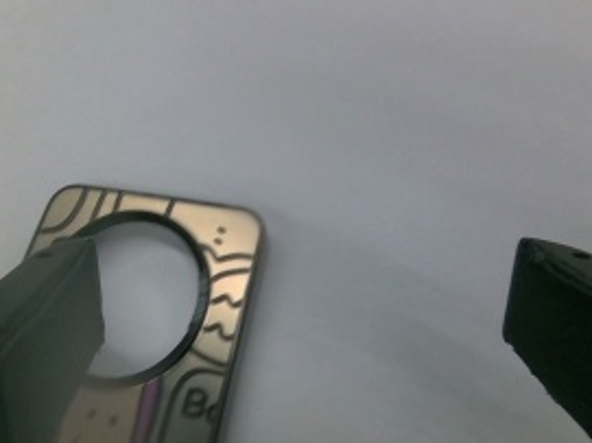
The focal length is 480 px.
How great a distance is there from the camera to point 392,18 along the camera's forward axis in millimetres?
188

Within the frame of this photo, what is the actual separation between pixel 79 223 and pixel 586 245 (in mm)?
161

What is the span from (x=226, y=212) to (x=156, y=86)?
69mm

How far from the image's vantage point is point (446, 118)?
168 mm

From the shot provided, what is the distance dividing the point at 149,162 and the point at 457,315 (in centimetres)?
11.7

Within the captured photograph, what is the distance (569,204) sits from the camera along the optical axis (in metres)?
0.15

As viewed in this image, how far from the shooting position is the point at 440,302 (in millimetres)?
145

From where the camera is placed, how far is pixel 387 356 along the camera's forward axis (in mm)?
140

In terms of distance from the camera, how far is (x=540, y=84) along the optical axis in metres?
0.17

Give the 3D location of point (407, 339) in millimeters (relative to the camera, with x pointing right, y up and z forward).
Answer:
(32, -35, 141)

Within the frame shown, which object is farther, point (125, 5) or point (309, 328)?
point (125, 5)

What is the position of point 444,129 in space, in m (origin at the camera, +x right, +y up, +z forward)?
(0.050, 0.031, 0.167)

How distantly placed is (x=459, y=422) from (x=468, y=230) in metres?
0.06

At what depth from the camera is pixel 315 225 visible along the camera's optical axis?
0.16m

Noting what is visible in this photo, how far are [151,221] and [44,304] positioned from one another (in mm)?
88

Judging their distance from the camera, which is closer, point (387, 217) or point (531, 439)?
point (531, 439)

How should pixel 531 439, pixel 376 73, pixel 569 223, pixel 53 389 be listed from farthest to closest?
1. pixel 376 73
2. pixel 569 223
3. pixel 531 439
4. pixel 53 389

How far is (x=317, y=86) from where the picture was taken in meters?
0.18

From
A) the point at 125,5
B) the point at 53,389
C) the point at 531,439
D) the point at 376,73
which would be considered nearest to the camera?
the point at 53,389

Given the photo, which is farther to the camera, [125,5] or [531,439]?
[125,5]

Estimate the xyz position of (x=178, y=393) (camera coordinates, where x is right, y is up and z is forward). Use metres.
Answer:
(-0.034, -0.049, 0.133)

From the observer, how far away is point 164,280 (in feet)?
0.51

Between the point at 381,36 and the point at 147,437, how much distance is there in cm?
16.1
